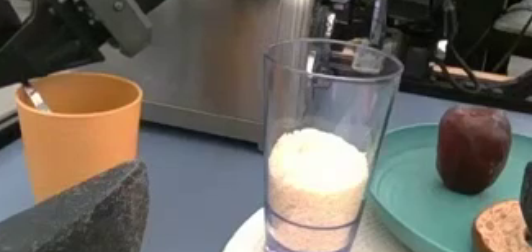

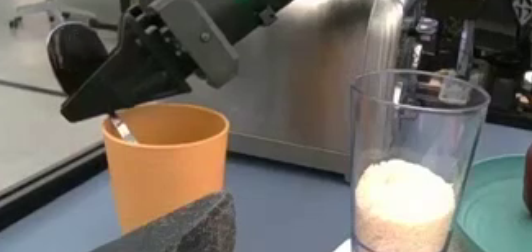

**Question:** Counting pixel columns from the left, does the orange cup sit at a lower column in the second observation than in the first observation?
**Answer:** no

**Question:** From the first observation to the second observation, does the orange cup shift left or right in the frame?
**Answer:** right

